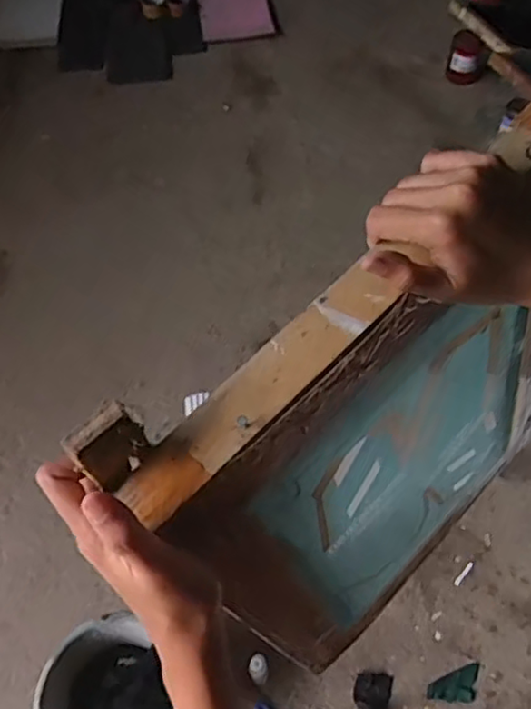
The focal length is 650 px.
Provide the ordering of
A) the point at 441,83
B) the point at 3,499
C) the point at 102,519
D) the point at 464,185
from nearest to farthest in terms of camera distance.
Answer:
the point at 102,519 < the point at 464,185 < the point at 3,499 < the point at 441,83

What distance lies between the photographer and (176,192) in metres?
2.107

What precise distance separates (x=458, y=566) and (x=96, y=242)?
1148mm

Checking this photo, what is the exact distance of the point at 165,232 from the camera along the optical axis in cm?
166.7

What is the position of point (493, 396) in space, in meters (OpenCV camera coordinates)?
(0.205, 0.038, 0.566)

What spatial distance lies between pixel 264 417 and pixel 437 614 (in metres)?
1.104

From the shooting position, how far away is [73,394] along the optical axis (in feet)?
5.056

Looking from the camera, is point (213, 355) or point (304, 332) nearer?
point (304, 332)

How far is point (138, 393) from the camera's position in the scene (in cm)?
154.0

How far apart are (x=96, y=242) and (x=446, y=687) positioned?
50.28 inches

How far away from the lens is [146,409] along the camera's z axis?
4.983 ft

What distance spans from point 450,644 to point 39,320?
3.892 ft

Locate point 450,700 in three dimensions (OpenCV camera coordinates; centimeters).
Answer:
(34.5, 64.5, 115.2)

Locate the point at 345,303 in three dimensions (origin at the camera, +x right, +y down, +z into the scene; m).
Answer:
(0.044, -0.027, 0.351)

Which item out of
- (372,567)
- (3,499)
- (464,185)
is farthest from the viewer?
(3,499)

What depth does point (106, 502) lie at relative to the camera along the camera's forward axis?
0.287 metres

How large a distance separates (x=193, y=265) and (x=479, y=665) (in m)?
1.105

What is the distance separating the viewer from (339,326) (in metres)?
0.342

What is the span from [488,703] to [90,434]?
1.154m

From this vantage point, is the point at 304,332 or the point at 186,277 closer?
the point at 304,332

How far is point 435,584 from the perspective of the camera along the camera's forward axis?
128.3cm

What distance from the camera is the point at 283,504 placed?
0.388m

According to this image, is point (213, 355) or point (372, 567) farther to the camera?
point (213, 355)
